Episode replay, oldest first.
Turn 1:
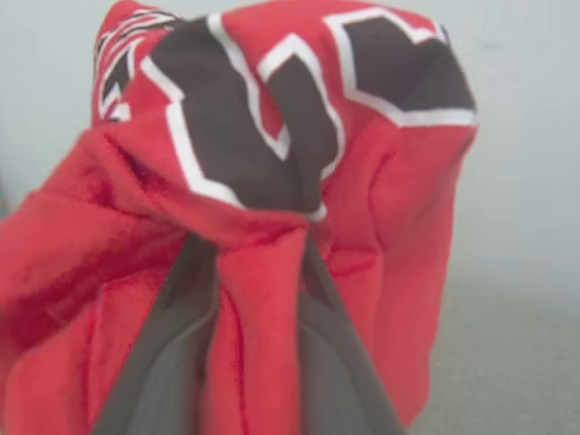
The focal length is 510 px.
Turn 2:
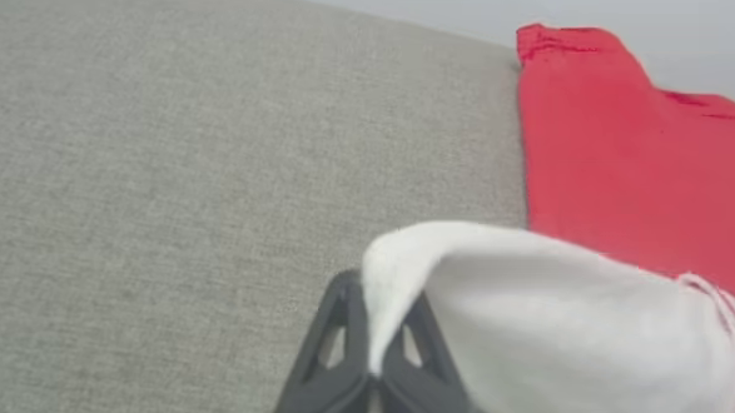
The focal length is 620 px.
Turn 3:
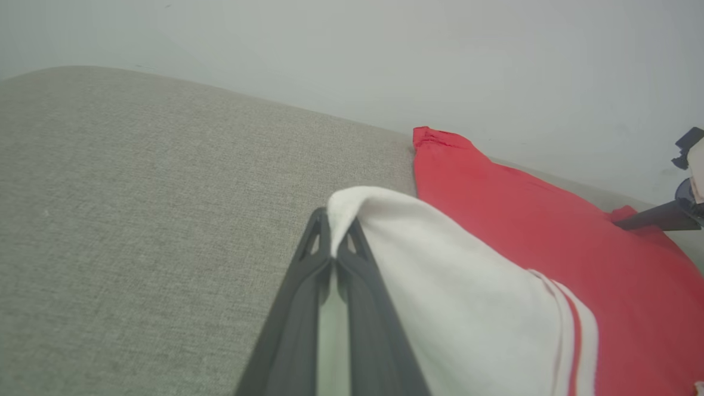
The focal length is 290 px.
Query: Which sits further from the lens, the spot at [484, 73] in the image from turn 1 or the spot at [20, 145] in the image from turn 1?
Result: the spot at [20, 145] in the image from turn 1
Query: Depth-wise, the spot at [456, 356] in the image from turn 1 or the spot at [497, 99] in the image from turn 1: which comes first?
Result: the spot at [456, 356] in the image from turn 1
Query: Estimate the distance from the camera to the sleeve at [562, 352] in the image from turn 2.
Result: about 0.116 meters
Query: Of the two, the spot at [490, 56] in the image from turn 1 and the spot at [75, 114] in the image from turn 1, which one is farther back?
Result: the spot at [75, 114] in the image from turn 1
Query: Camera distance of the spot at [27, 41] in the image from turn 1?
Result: about 0.639 meters
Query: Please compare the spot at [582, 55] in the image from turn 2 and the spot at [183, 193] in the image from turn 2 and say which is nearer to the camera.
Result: the spot at [183, 193] in the image from turn 2
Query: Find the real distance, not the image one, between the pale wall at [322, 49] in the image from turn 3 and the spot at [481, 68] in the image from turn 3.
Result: about 0.277 meters
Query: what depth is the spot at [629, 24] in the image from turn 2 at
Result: about 0.640 meters
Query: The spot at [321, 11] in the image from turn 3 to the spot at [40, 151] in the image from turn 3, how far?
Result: about 0.409 meters
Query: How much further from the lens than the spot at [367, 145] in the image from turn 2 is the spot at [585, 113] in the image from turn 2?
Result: about 0.070 meters
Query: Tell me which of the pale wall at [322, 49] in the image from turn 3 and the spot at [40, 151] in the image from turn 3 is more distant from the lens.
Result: the pale wall at [322, 49] in the image from turn 3
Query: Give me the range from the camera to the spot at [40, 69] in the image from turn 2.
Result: about 0.305 meters
